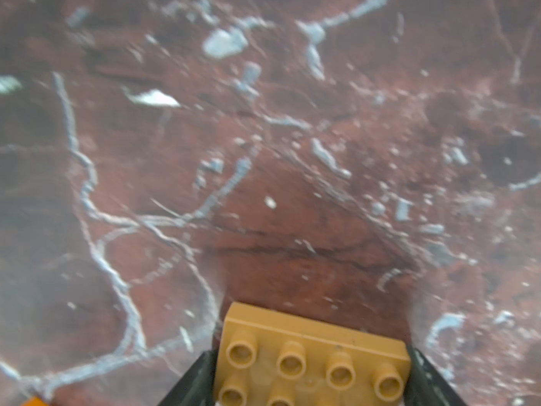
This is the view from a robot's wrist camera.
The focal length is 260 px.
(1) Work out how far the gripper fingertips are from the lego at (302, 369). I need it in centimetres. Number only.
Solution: 1.5
